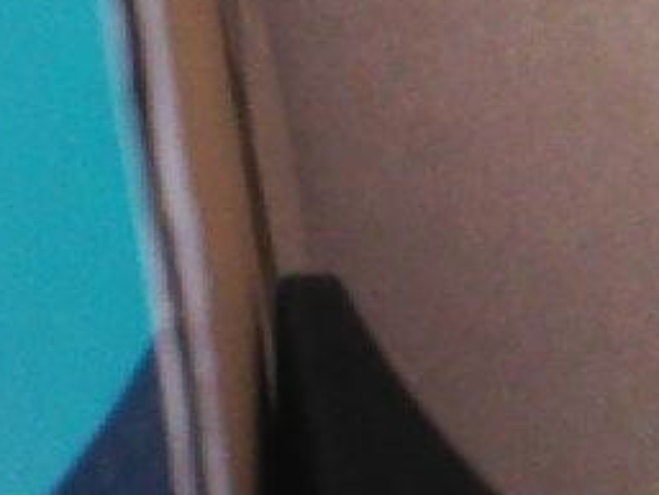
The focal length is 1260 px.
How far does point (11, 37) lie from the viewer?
38.0 cm

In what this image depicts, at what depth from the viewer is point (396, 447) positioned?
0.295 ft

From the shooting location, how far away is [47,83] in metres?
0.378

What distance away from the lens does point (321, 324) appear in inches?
4.26

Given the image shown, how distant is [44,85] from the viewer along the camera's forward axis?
37.9 centimetres

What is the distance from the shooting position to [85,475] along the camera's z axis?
0.086 m

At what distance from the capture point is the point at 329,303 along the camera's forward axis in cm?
11.3

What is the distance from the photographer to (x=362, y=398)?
97mm

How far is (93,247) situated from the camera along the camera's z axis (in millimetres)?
394
